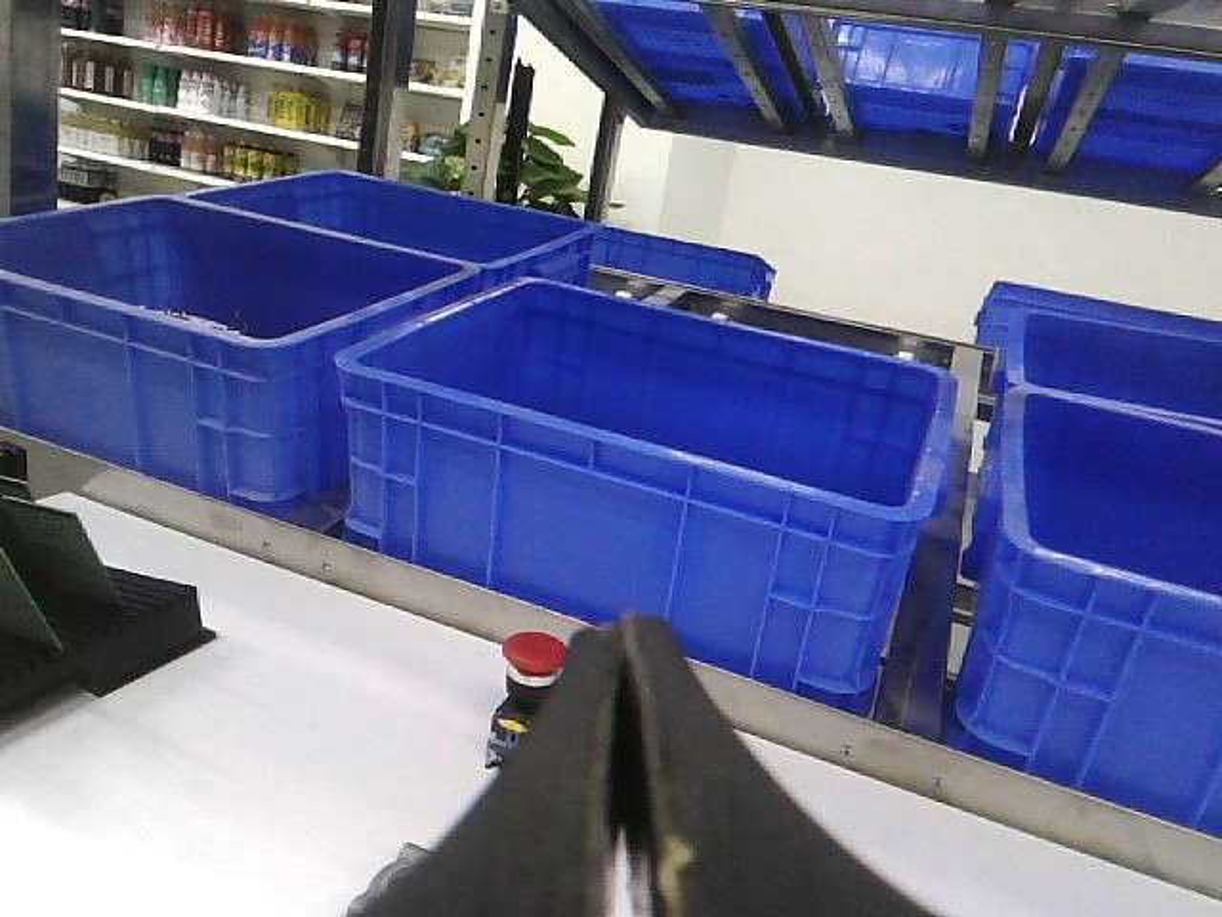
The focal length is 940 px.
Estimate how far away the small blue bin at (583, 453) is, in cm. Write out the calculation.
True span ≈ 40.3 cm
Edges: (344, 399), (912, 542)
Span in pixels = √((912 - 344)² + (542 - 399)²) = 586 px
Distance = focal length · true span / span in pixels = 940 · 40.3 / 586 = 64.6 cm
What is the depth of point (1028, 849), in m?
0.563
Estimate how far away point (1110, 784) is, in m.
0.571
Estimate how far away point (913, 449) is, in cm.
85.0
